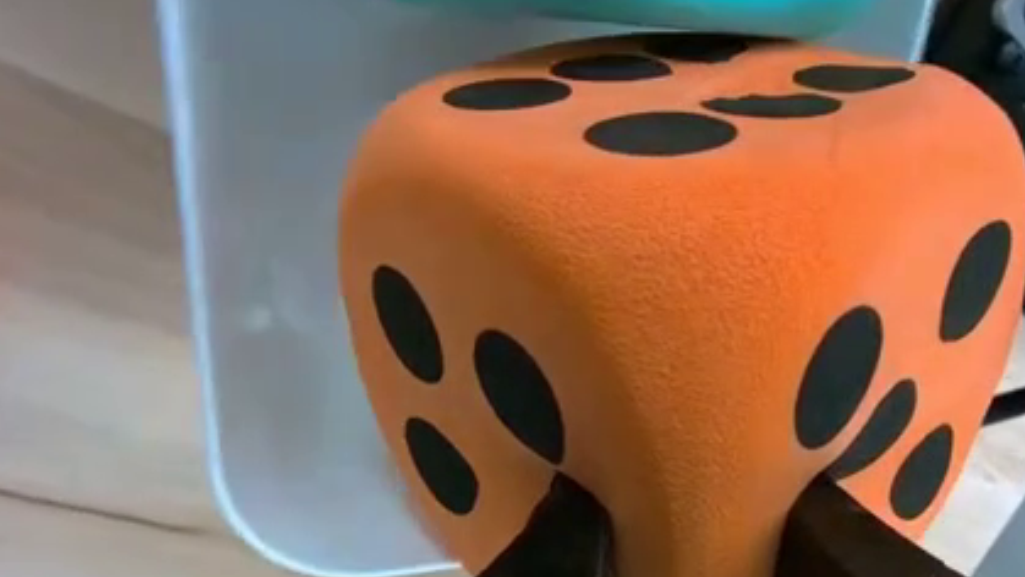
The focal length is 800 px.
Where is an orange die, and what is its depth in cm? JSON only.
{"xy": [669, 311], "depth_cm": 7.9}
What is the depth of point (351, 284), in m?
0.11
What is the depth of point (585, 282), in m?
0.08
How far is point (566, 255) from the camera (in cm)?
8.0
